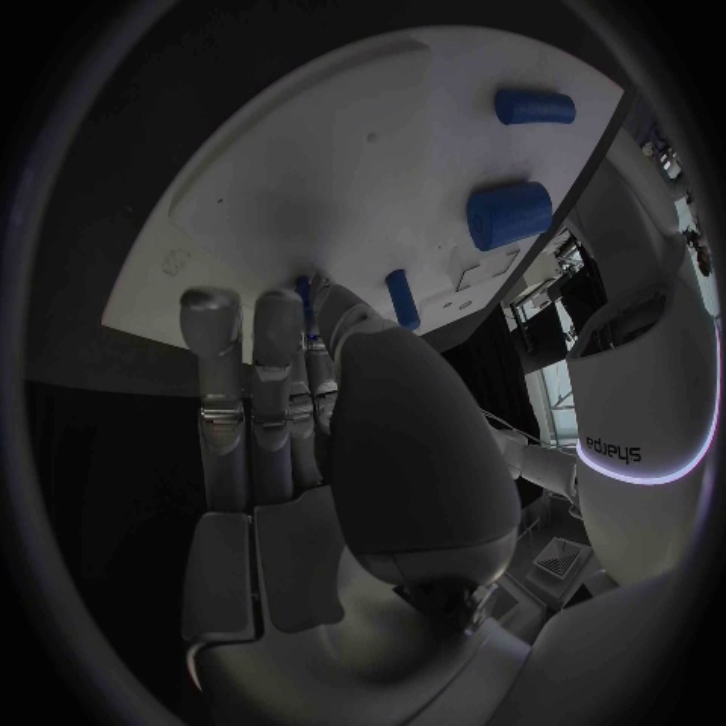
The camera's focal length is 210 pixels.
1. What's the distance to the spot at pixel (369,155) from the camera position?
around 2.7 in
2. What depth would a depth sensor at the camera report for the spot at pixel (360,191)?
around 3.2 in
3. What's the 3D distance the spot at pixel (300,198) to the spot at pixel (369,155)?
around 1.3 in
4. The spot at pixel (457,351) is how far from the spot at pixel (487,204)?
around 56.1 in
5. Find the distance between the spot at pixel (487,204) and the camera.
around 3.9 in
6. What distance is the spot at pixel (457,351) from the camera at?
around 54.0 in
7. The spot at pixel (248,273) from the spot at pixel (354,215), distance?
around 2.5 in
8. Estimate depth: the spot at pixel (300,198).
around 3.0 in
